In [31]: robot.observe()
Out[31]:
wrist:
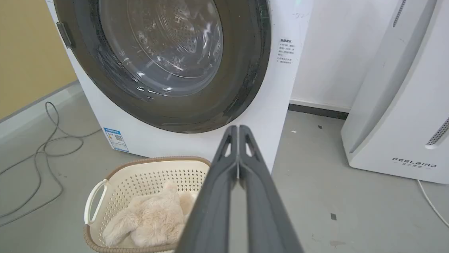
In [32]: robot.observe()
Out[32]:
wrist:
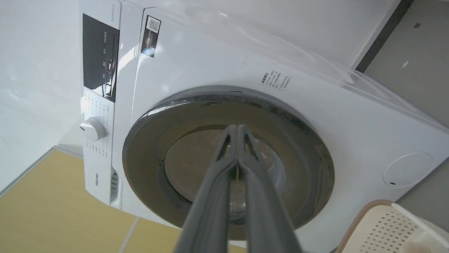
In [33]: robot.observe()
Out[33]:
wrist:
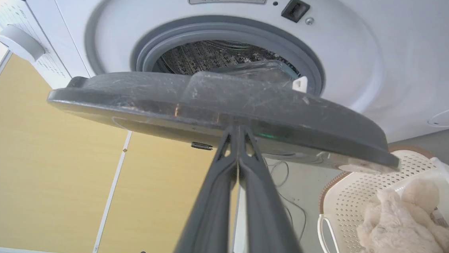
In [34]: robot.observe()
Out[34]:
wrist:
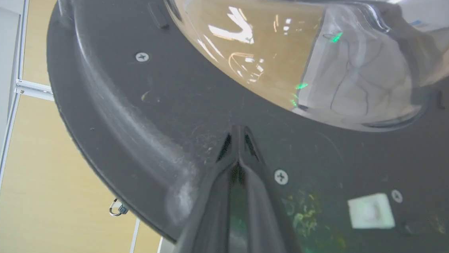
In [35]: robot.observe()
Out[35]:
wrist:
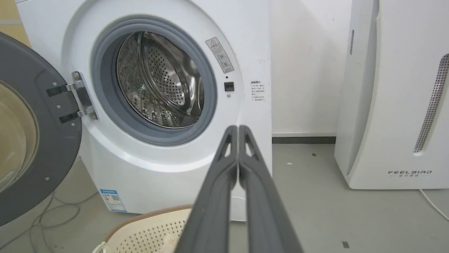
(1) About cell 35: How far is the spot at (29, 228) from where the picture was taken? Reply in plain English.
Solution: 0.769 m.
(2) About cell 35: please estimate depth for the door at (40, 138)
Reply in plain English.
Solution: Depth: 0.480 m.
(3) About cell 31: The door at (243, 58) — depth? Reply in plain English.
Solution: It's about 0.372 m away.
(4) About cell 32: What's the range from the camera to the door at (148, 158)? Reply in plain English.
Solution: It's about 0.465 m away.
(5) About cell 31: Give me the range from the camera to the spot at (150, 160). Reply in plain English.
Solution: Roughly 0.577 m.
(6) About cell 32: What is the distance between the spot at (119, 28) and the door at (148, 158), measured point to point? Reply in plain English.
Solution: Straight line: 0.274 m.
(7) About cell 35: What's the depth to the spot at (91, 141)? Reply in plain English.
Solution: Its depth is about 0.604 m.
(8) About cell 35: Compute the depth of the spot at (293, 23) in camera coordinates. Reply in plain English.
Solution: Approximately 0.782 m.
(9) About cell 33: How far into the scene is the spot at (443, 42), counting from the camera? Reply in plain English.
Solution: It's 0.182 m away.
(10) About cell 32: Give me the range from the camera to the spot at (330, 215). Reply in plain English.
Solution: The camera is 0.542 m from the spot at (330, 215).
